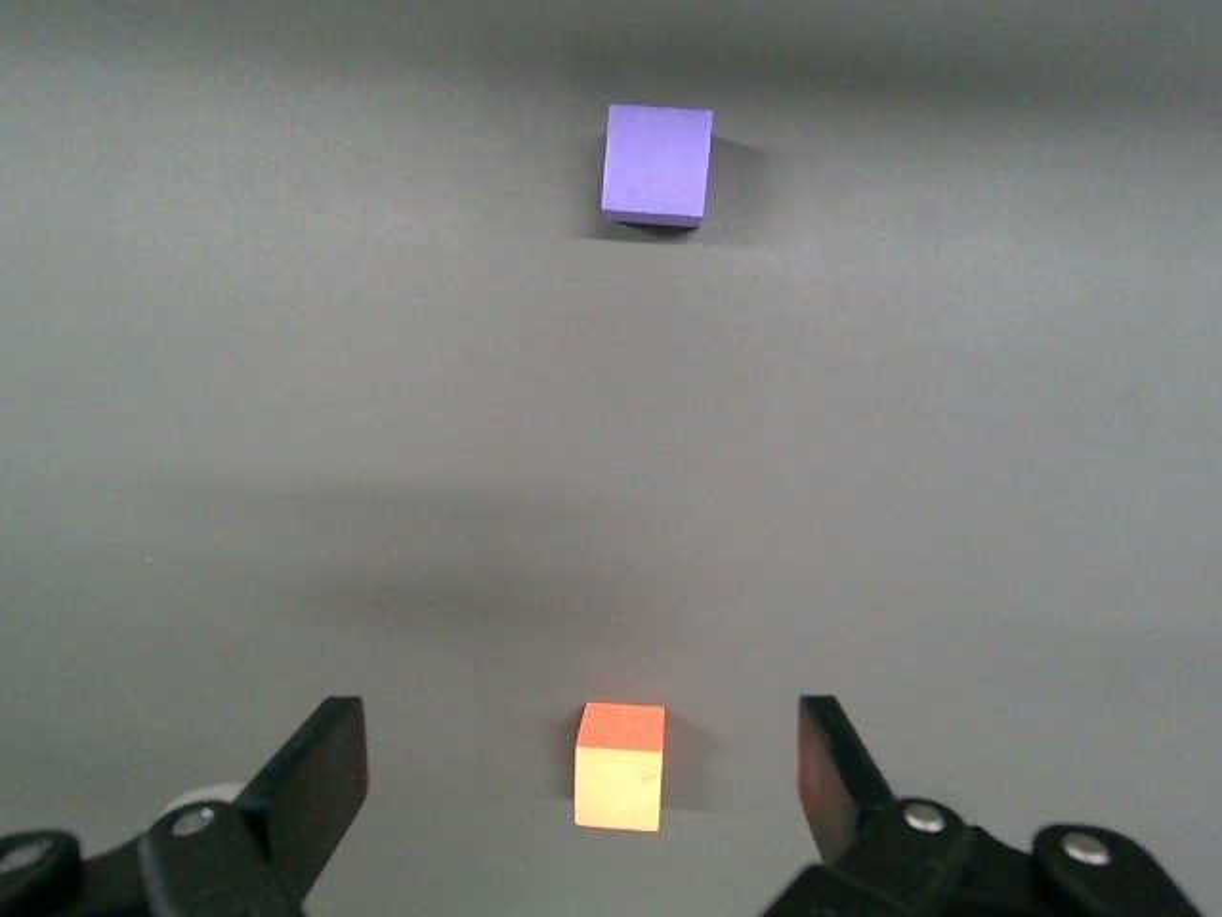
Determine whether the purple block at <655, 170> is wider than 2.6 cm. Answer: yep
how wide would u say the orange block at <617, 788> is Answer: 5.9 cm
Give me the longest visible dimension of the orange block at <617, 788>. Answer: 8.4 cm
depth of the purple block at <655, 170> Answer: 43.9 cm
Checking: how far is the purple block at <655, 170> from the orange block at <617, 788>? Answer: 41.0 cm
